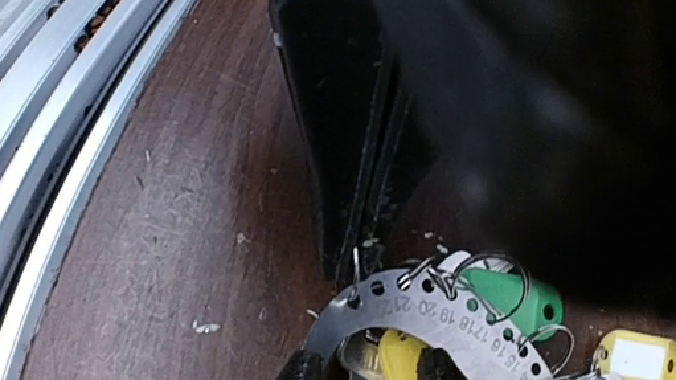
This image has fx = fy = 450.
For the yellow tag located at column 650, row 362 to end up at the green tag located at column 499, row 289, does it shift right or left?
Left.

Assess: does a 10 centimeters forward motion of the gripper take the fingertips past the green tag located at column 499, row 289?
Yes.

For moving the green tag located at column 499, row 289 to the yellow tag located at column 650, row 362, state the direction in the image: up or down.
Down.

